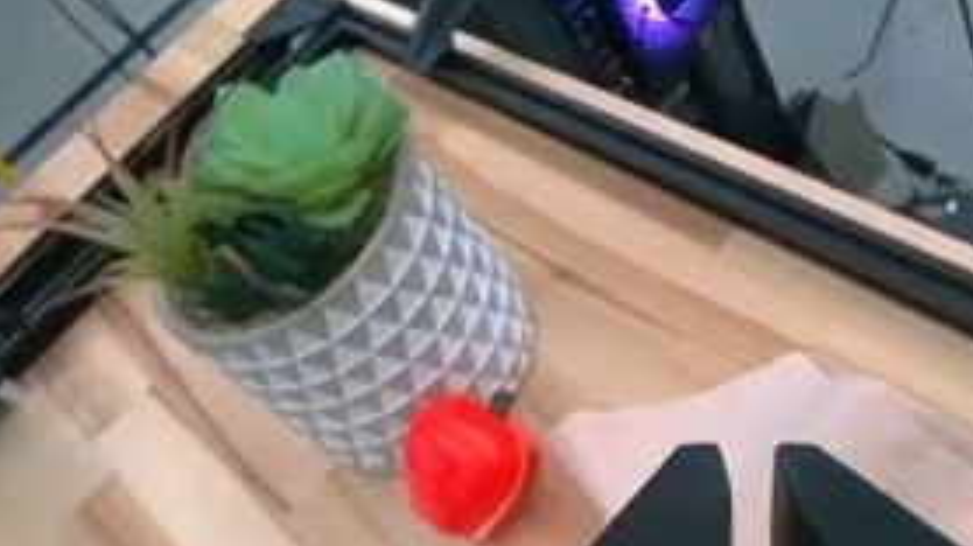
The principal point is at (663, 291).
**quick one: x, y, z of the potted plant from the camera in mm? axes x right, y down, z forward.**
(-143, -27, 454)

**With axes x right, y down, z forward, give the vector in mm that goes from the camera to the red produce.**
(-74, 74, 486)

